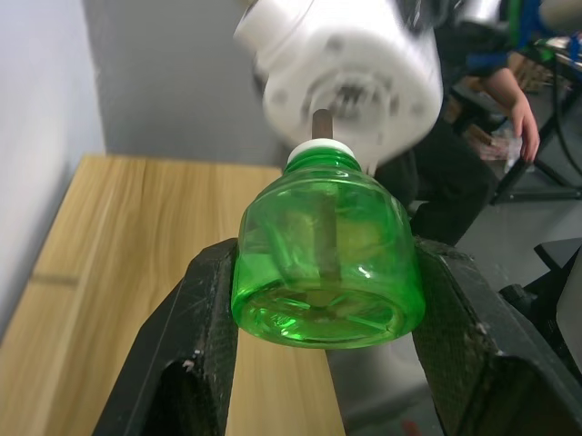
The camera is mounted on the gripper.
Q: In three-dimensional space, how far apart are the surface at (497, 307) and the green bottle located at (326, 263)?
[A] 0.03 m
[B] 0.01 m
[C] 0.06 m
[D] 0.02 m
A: A
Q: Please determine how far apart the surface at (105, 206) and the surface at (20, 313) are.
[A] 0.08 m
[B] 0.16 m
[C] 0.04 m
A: B
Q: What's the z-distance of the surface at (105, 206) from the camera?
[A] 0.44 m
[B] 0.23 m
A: A
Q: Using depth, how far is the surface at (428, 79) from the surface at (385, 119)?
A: 0.02 m
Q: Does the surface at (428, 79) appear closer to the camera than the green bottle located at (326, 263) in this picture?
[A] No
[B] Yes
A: A
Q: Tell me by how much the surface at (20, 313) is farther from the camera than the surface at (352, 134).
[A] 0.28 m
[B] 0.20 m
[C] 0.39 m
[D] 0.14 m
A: B
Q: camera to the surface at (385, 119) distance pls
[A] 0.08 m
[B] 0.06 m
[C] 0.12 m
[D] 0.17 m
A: C
